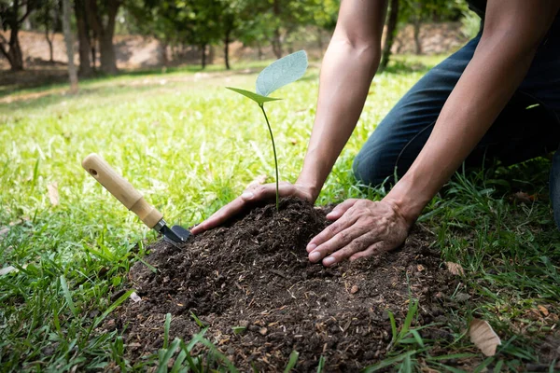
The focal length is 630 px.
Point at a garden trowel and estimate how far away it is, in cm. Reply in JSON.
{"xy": [132, 199], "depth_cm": 95.9}
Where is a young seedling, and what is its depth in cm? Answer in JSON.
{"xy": [273, 84], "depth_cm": 89.8}
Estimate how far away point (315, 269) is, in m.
0.93
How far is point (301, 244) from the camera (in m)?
0.98
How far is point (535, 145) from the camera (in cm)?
128.5
